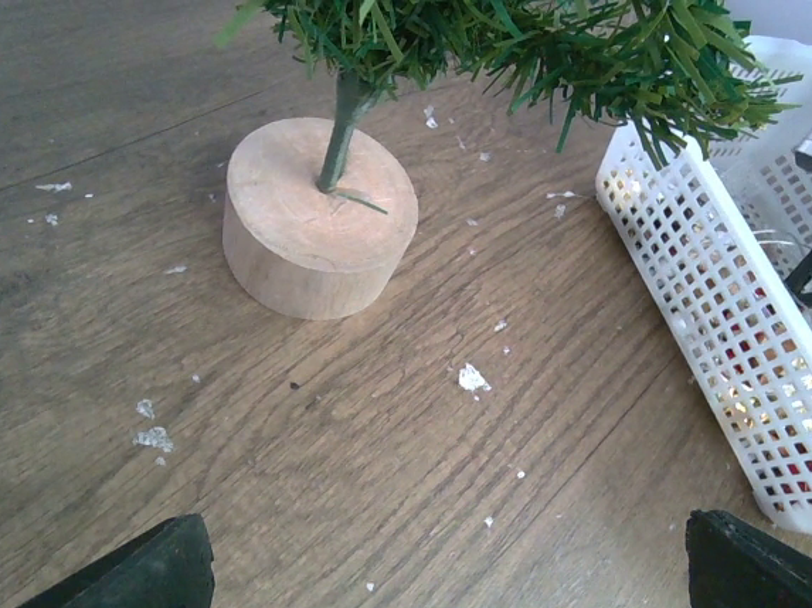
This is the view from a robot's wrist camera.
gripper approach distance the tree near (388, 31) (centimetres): 10
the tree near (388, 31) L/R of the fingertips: left
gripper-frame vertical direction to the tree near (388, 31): up
